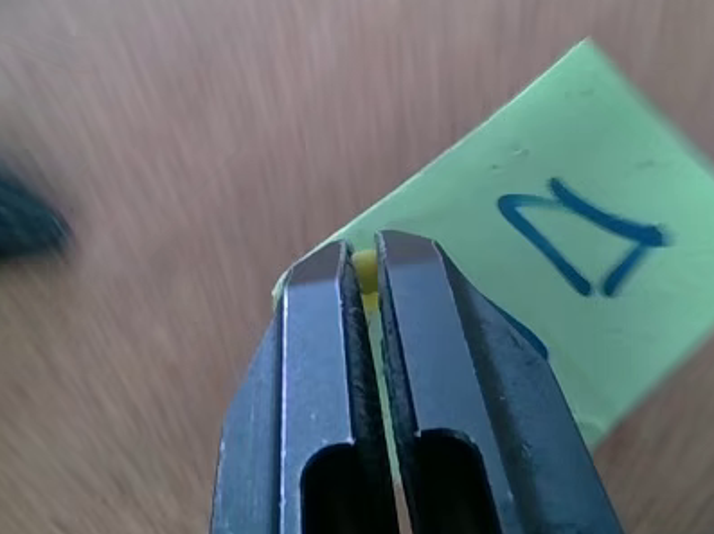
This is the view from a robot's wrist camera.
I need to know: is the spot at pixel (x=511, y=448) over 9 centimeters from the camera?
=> no
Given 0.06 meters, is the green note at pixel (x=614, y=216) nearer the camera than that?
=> no
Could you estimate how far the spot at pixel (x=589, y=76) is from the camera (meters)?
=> approx. 0.162 meters
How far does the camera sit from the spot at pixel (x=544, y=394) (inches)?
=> approx. 2.8 inches
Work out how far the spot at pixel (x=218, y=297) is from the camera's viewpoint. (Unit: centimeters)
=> approx. 15.4 centimeters
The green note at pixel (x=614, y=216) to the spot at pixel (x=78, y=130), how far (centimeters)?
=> approx. 13.2 centimeters
